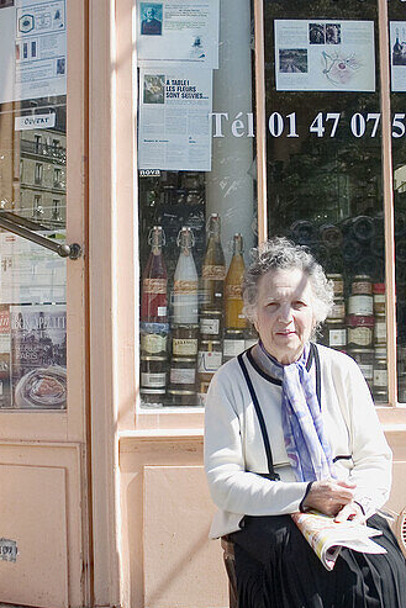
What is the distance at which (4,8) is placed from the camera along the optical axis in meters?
4.05

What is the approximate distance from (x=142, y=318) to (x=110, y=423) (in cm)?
41

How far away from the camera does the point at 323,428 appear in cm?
307

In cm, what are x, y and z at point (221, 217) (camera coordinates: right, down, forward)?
(7, -33, 391)

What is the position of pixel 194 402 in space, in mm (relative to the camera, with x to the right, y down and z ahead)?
(-32, 368, 3830)

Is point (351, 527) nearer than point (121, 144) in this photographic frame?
Yes

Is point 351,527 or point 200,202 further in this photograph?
point 200,202

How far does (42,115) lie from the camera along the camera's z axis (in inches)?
156

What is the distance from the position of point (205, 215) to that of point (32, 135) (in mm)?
754

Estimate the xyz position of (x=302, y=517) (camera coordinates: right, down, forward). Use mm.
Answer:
(280, 597, 2872)

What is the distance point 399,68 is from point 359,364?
116 centimetres

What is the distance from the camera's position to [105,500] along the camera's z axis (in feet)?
12.0

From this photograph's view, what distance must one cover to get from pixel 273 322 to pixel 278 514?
58 cm

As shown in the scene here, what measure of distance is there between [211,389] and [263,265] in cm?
42

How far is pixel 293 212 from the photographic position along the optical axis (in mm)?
3909

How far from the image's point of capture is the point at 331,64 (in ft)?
12.9

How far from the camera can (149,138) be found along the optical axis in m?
3.84

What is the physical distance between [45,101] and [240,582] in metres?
1.98

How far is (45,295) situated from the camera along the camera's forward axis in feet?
13.1

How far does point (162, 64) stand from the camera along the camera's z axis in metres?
3.86

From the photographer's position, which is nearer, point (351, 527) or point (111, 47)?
point (351, 527)
